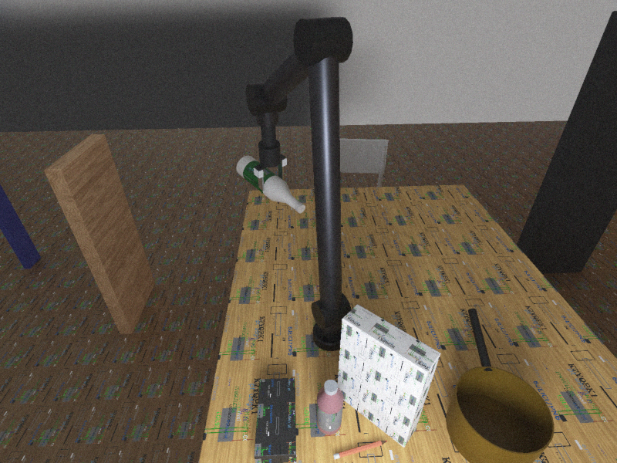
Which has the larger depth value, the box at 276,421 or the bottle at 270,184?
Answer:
My answer is the bottle.
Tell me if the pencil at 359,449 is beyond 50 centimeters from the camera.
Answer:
yes
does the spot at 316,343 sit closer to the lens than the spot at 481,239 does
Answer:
yes
